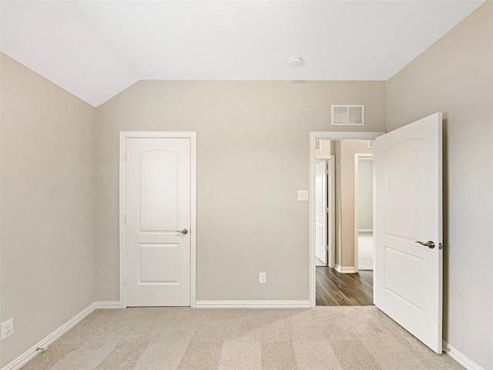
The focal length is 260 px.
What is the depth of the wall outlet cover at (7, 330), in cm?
191.4
